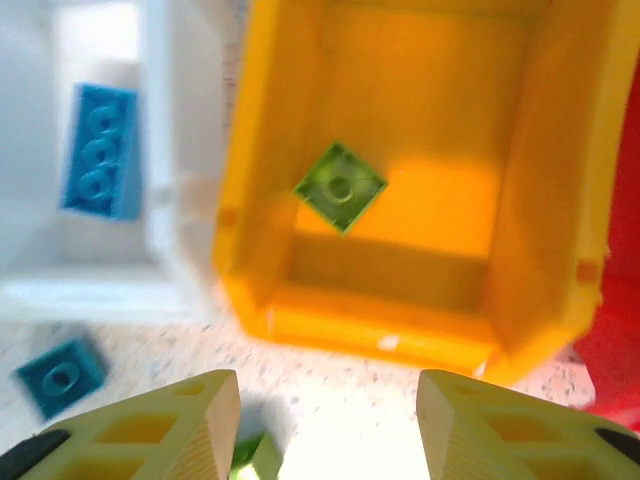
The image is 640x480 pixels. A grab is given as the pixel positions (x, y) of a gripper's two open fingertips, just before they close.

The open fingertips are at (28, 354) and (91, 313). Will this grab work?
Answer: No

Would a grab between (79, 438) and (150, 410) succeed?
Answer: No

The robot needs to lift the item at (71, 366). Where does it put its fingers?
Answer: [[25, 353], [130, 387]]

